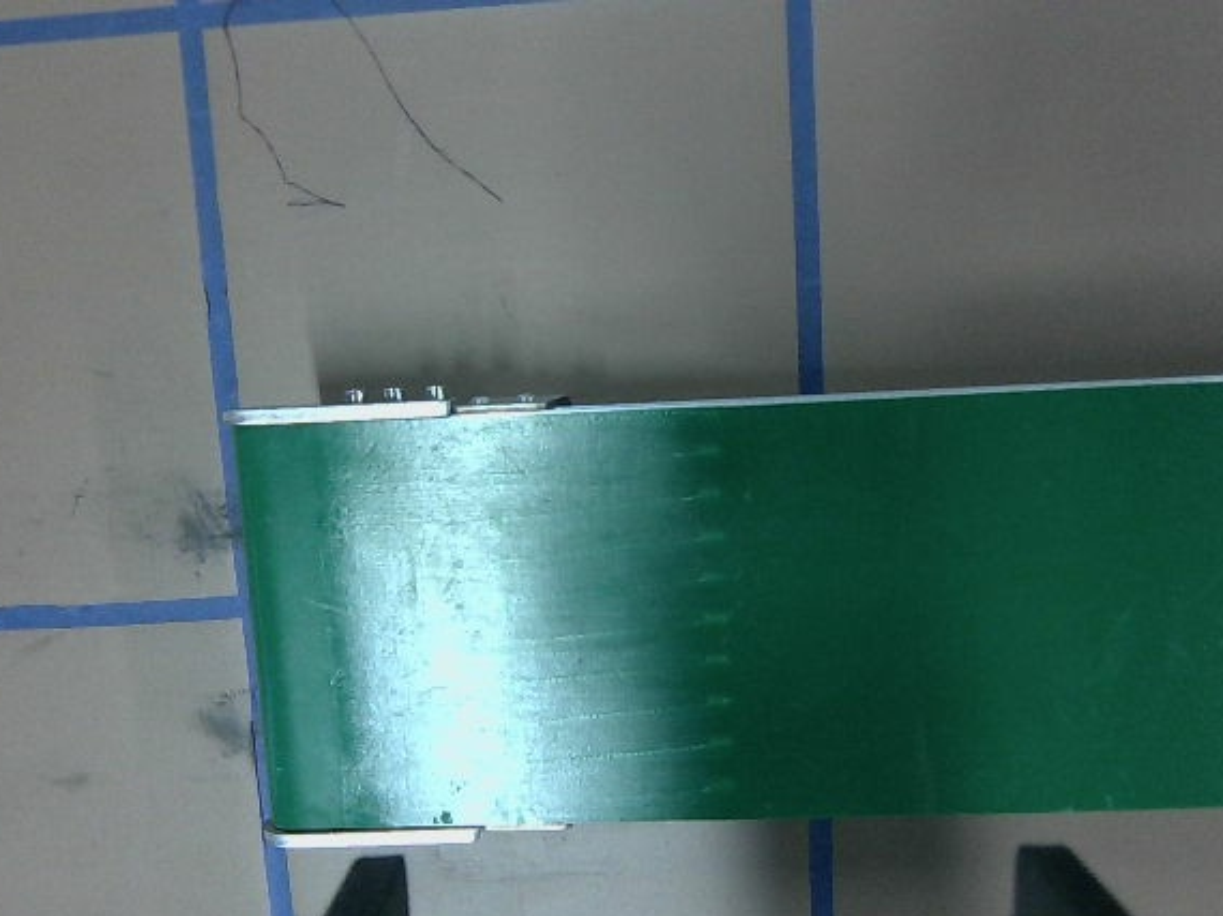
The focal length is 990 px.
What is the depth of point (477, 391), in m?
0.41
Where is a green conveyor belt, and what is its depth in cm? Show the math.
Position in the image: (1022, 599)
Opposite edges: (771, 404), (782, 816)
Size in pixels = √((782 - 771)² + (816 - 404)²) = 412 px
Physical size ≈ 14.7 cm
Depth = focal length · physical size / size in pixels = 990 · 14.7 / 412 = 35.3 cm
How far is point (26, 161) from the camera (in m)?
0.41
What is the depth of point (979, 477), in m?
0.34
